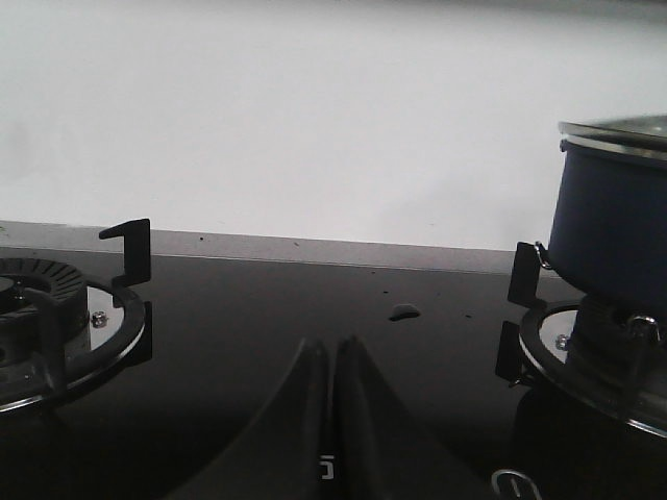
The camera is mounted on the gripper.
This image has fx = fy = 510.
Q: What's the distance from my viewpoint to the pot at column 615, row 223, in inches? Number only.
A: 11.1
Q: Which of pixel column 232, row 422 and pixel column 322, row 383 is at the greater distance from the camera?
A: pixel column 232, row 422
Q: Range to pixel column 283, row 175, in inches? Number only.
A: 22.1
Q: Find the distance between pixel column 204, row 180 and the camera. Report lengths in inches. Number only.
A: 22.0
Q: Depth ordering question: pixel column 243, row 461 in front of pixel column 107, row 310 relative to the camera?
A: yes
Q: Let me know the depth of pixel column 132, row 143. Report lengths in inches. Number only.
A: 21.4
